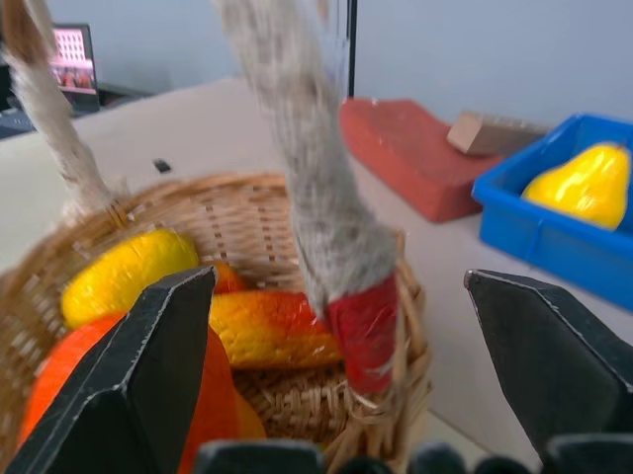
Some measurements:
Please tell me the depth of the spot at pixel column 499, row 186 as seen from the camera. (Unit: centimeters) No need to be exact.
Approximately 34 cm.
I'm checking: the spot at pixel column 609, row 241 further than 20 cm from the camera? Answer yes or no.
Yes.
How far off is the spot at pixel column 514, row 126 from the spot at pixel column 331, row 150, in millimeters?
Approximately 410 mm.
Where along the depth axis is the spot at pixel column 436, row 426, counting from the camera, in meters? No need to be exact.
Approximately 0.21 m.
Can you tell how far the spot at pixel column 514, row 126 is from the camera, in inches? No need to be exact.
Approximately 16 in.
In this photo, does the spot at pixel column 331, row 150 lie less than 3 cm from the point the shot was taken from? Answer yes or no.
No.
